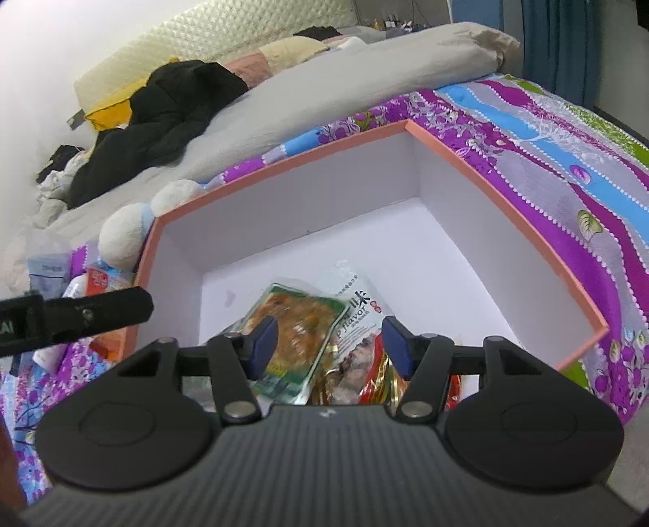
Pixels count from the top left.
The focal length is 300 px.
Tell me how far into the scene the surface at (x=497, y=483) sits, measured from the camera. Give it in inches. 1.3 inches.
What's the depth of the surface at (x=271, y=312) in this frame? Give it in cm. 30.1 centimeters.
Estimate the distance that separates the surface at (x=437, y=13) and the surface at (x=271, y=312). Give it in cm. 196.0 centimeters.
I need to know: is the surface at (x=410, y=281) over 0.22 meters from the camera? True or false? True.
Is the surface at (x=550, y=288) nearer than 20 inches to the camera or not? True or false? True.
